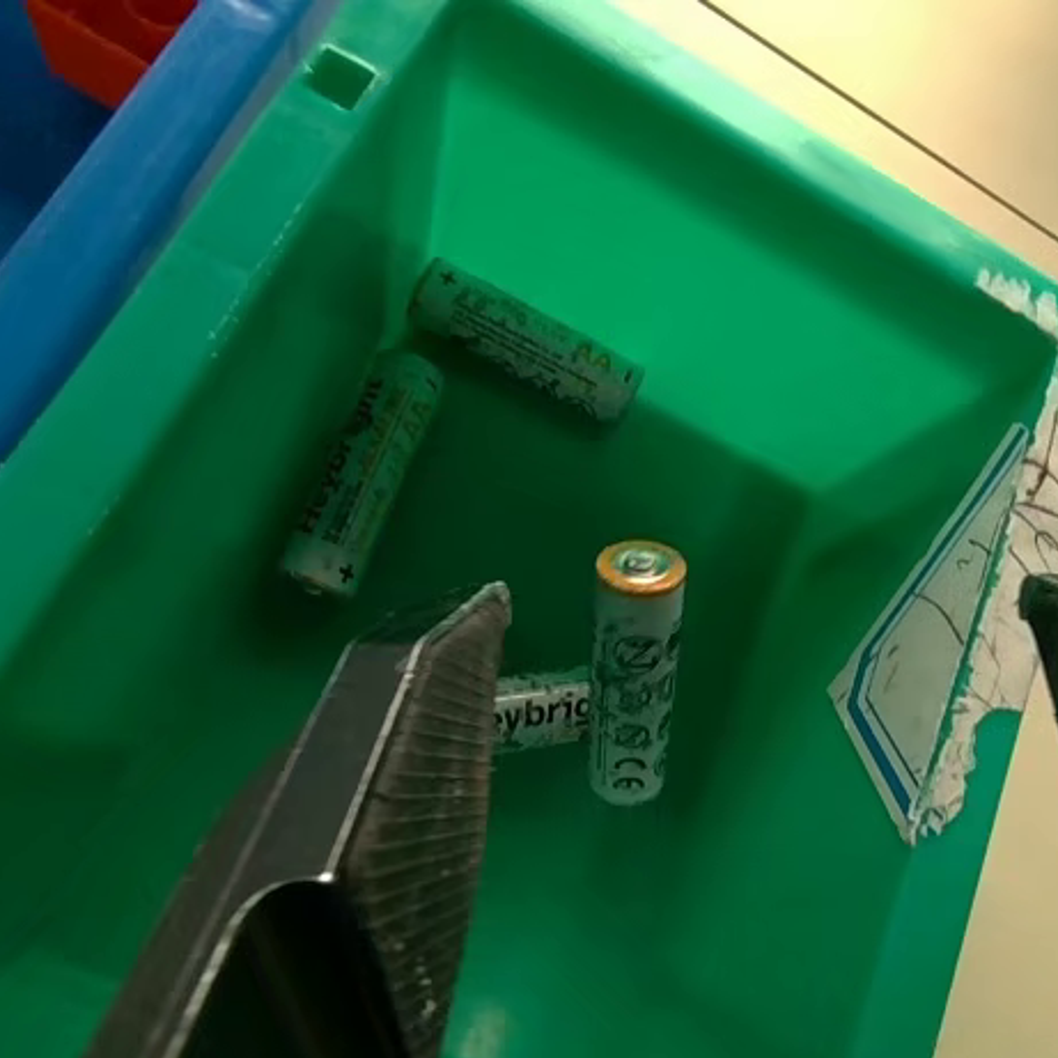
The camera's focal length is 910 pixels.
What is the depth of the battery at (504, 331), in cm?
18.9
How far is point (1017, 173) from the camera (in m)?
0.273
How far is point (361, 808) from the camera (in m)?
0.061
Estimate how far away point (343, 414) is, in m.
0.184
